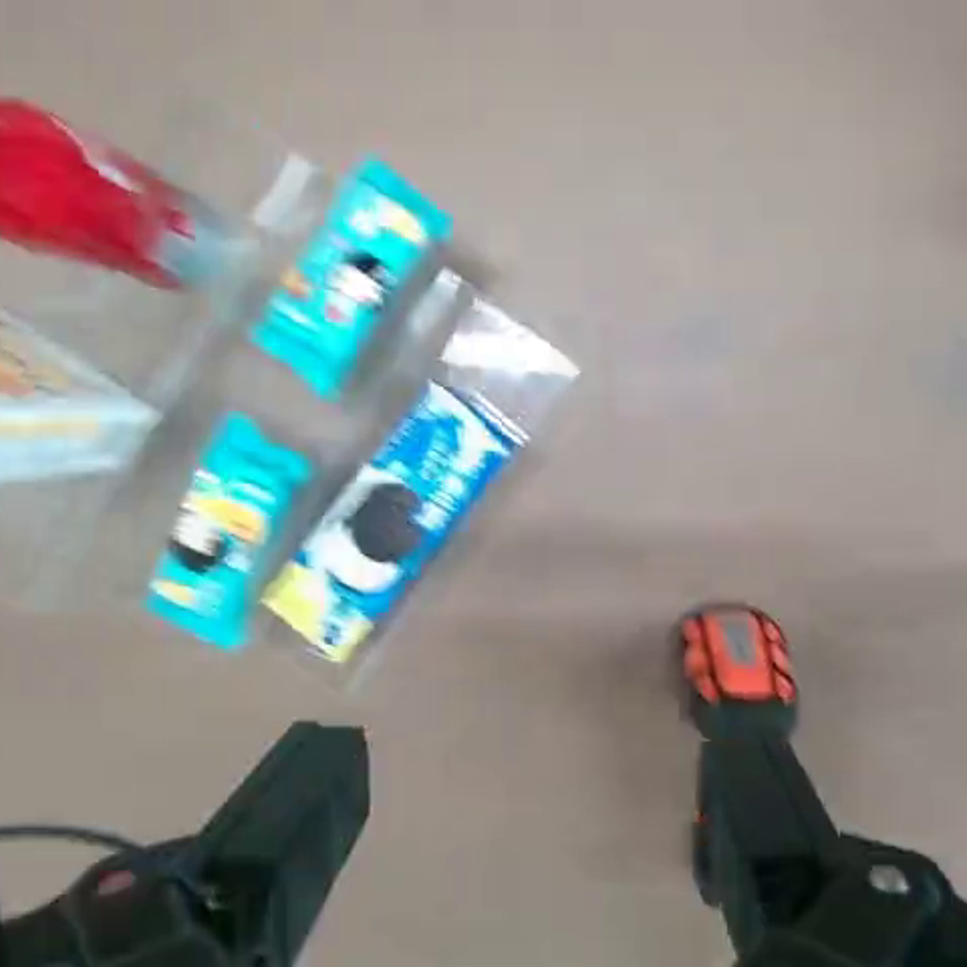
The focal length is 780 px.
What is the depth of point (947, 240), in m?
0.54
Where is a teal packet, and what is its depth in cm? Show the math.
Position in the image: (248, 478)
Edge pixels: (189, 631), (265, 438)
Apparent size = √((265 − 189)² + (631 − 438)²) = 207 px
Physical size ≈ 12.0 cm
Depth = focal length × physical size ÷ apparent size = 780 × 12.0 ÷ 207 = 45.2 cm
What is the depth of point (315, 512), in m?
0.53
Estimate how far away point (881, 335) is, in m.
0.55
